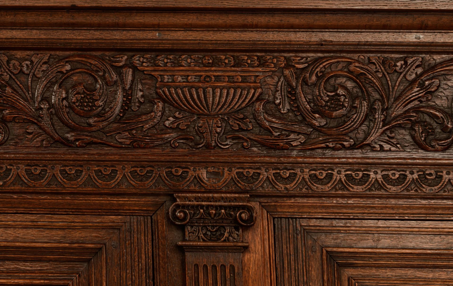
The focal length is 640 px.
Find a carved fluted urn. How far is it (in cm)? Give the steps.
Location: (208, 97)
Edge pixels: (162, 99), (261, 92)
Apparent size = √((261 - 162)² + (99 - 92)²) = 99 px
Physical size ≈ 15.5 cm
Depth = focal length · physical size / apparent size = 640 · 15.5 / 99 = 100.2 cm
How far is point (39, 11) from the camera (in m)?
0.99
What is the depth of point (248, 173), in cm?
98.1
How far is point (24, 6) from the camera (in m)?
0.99
